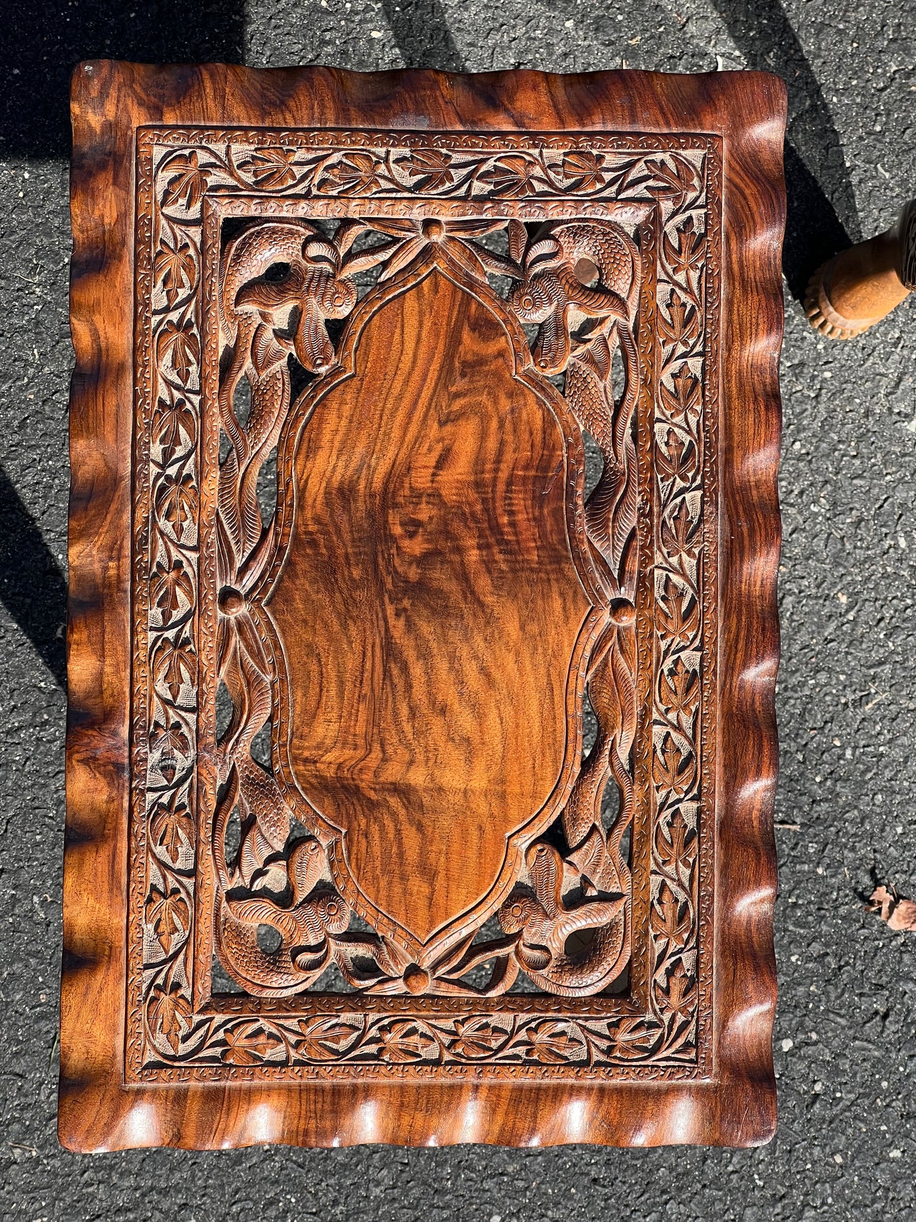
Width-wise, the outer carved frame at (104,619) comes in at 0.386 metres.
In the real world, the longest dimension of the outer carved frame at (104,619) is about 0.590 metres.
